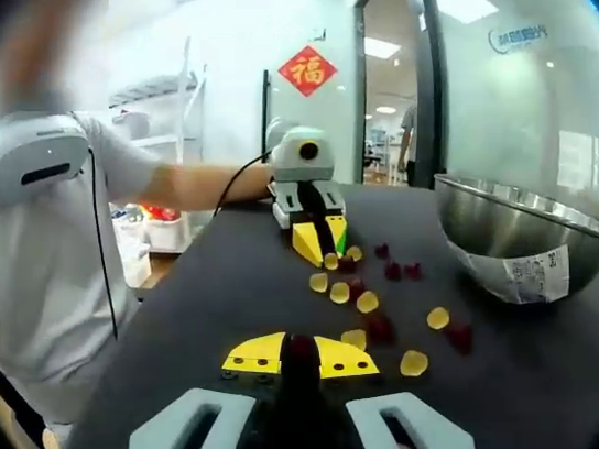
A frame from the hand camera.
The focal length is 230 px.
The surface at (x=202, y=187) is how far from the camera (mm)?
That's 385 mm.
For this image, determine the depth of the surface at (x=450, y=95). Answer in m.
That's 0.645 m.
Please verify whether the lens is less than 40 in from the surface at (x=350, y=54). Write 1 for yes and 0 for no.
0
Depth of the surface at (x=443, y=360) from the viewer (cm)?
Maybe 9.8 cm.
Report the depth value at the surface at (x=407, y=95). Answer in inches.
Depth: 62.1 in.
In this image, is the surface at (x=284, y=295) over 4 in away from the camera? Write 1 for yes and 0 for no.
1
